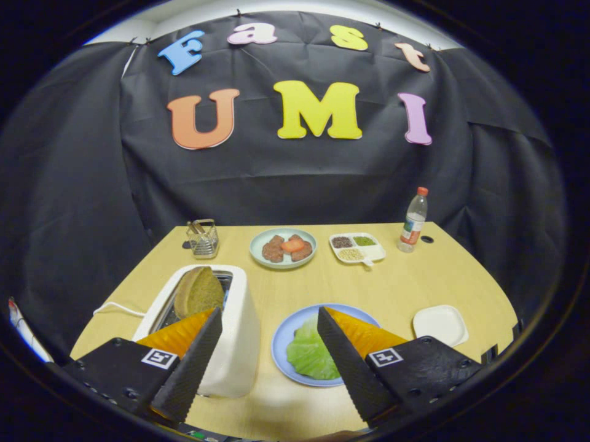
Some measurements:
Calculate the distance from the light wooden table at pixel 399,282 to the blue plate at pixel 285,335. 33.3 cm
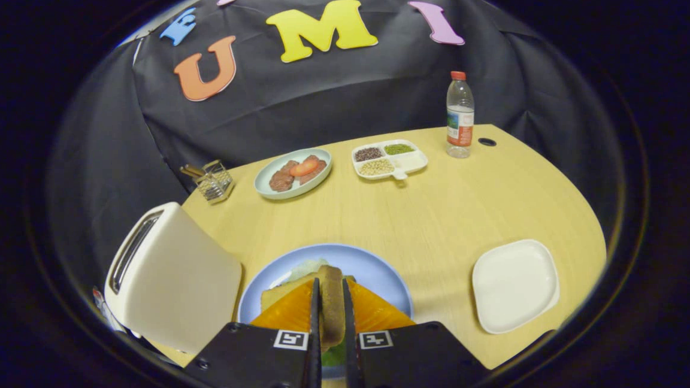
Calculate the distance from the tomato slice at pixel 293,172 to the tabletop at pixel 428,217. 31.4 cm
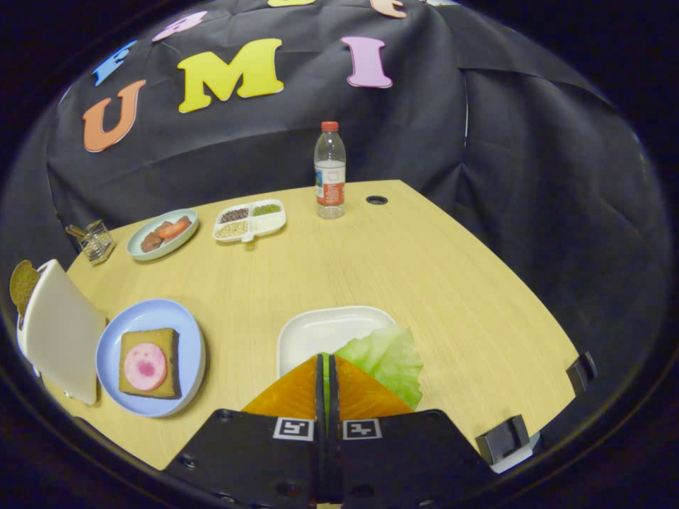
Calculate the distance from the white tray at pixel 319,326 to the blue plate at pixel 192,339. 16.5 cm
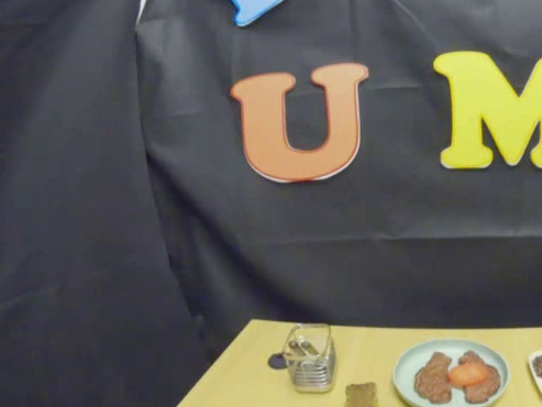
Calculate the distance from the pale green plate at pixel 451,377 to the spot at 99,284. 77.0 cm
